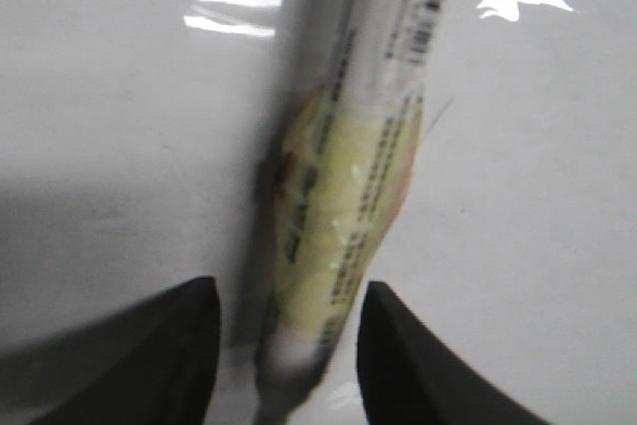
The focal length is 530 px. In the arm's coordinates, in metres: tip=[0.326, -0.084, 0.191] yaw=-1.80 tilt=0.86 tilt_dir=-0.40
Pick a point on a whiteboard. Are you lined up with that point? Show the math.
Whiteboard: pixel (74, 91)
Where the gripper would land if lowered straight down: (289, 319)
Offset right in the picture ≈ -0.046 m
Offset up in the picture ≈ 0.030 m
Picture right, in the arm's axes = (cos(yaw), sin(yaw)) = (cos(-1.80), sin(-1.80)) = (-0.227, -0.974)
Picture up, in the arm's axes = (-sin(yaw), cos(yaw)) = (0.974, -0.227)
Move = offset right × picture right + offset up × picture up = -0.046 × (-0.227, -0.974) + 0.030 × (0.974, -0.227) = (0.040, 0.038) m
Target = tip + move = (0.326, -0.084) + (0.040, 0.038) = (0.366, -0.046) m
Length of the move = √(0.040² + 0.038²) = 0.055 m
Lined up (within 0.02 m)? 0.055 ≥ 0.02, so no
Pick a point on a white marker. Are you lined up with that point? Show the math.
White marker: pixel (350, 221)
Where the gripper would land if lowered straight down: (289, 319)
Offset right in the picture ≈ 0.002 m
Offset up in the picture ≈ 0.008 m
Picture right, in the arm's axes = (cos(yaw), sin(yaw)) = (cos(-1.80), sin(-1.80)) = (-0.227, -0.974)
Picture up, in the arm's axes = (-sin(yaw), cos(yaw)) = (0.974, -0.227)
Move = offset right × picture right + offset up × picture up = 0.002 × (-0.227, -0.974) + 0.008 × (0.974, -0.227) = (0.007, -0.004) m
Target = tip + move = (0.326, -0.084) + (0.007, -0.004) = (0.333, -0.088) m
Length of the move = √(0.007² + (-0.004)²) = 0.008 m
Lined up (within 0.02 m)? 0.008 < 0.02, so yes
